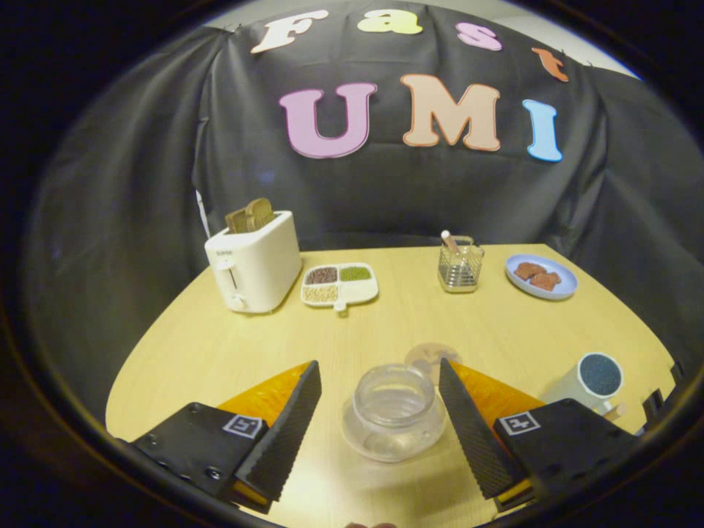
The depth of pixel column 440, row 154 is 59.7cm.
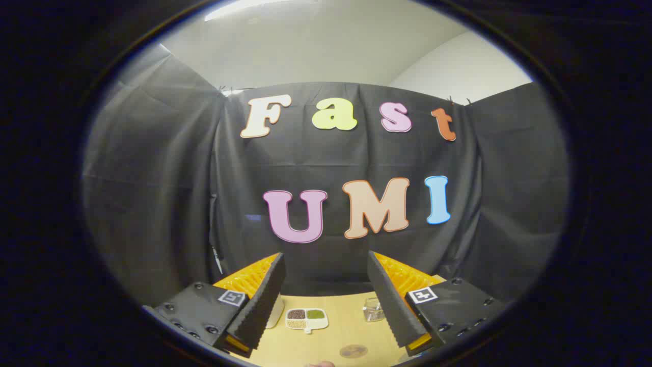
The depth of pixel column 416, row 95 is 86.2cm.
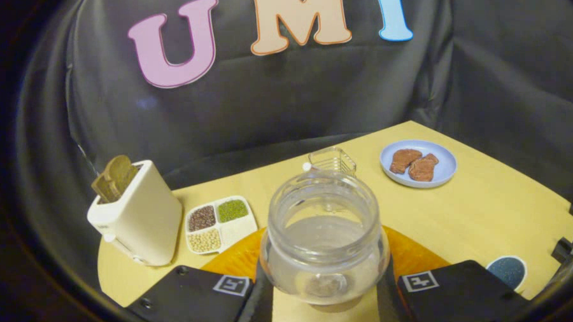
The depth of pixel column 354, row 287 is 8.3cm.
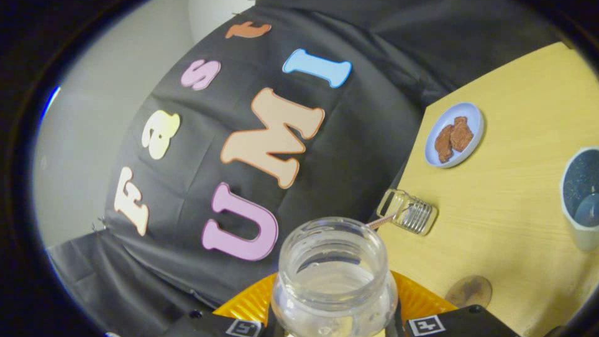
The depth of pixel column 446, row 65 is 69.1cm.
